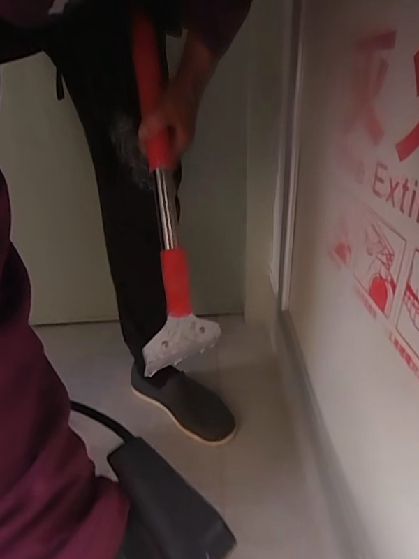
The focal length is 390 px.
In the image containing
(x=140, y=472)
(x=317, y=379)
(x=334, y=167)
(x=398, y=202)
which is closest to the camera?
(x=140, y=472)

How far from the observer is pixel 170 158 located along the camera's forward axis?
1.483 feet

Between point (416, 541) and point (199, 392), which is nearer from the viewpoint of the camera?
point (416, 541)

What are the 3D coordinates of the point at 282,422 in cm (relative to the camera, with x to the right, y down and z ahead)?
(11.3, 22.1, 60.3)

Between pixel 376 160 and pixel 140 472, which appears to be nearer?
pixel 140 472

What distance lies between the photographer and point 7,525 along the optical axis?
0.432ft

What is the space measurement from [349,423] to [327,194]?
21.2 centimetres

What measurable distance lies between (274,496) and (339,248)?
1.165 feet

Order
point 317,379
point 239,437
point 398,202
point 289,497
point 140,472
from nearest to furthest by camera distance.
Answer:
1. point 140,472
2. point 398,202
3. point 317,379
4. point 289,497
5. point 239,437

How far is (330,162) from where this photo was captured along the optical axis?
37.2 cm

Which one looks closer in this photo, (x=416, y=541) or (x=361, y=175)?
(x=416, y=541)

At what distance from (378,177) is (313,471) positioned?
1.331 ft

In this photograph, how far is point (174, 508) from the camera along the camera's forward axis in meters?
0.182

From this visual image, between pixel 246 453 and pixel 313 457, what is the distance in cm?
10.0

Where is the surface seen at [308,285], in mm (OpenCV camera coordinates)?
(117, 7, 461)

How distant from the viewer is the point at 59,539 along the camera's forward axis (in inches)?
5.48

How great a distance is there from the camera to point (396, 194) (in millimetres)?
250

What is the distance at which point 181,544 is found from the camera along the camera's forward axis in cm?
17.3

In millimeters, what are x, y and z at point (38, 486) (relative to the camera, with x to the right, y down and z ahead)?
(-63, 76, 142)

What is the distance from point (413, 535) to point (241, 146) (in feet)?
2.235

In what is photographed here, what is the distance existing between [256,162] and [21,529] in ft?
2.428

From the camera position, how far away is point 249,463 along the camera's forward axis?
0.563m

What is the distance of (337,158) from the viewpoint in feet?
1.160
